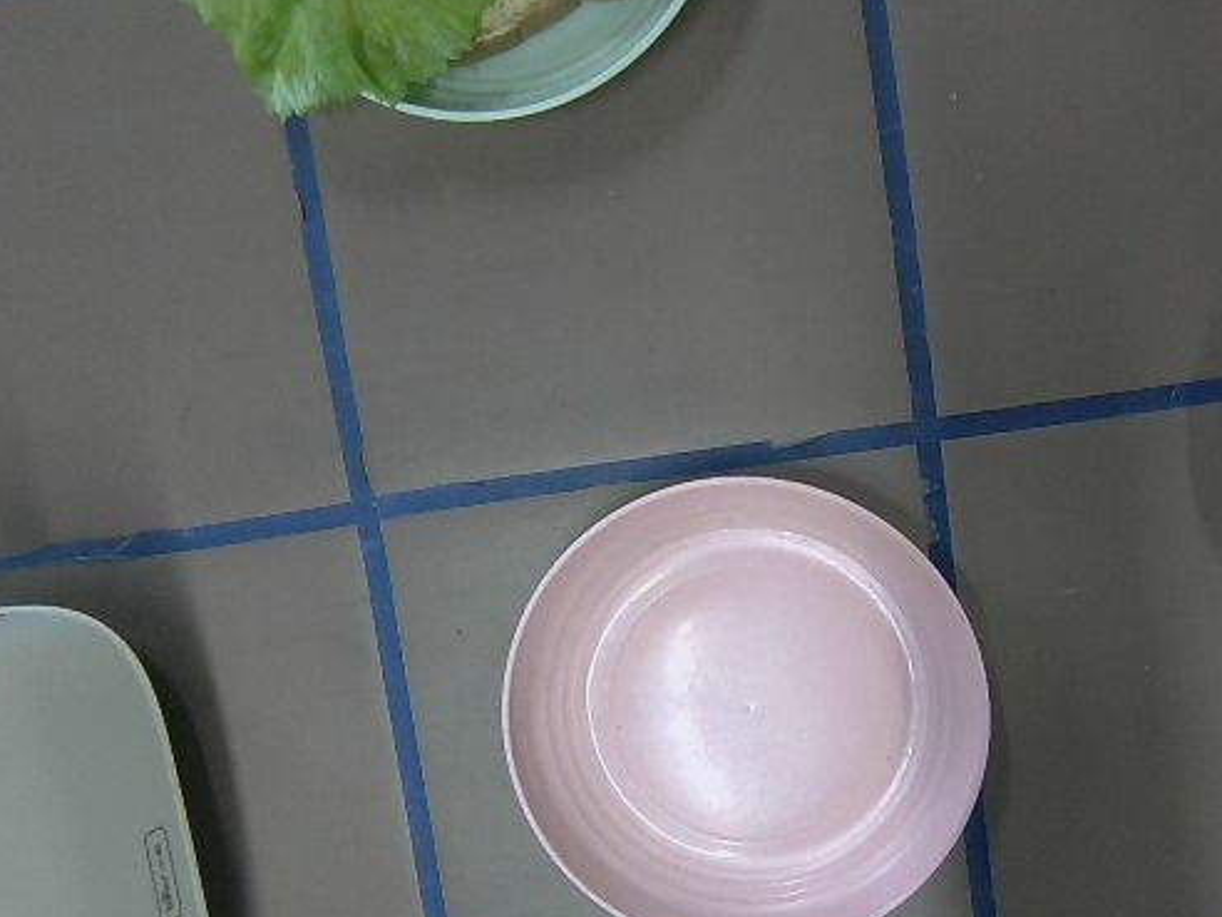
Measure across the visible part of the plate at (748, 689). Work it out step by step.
Actual size ≈ 20.3 cm
Edges: (505, 715), (987, 715)
Apparent size = 987 − 505 = 482 px
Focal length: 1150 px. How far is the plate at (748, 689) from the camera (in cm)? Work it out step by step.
Depth = focal length × actual size ÷ apparent size = 1150 × 20.3 ÷ 482 = 48.4 cm
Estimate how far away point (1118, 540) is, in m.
0.482
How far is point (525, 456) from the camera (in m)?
0.492
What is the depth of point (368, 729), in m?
0.510
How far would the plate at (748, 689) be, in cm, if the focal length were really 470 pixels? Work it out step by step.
Depth = focal length × actual size ÷ apparent size = 470 × 20.3 ÷ 482 = 19.8 cm
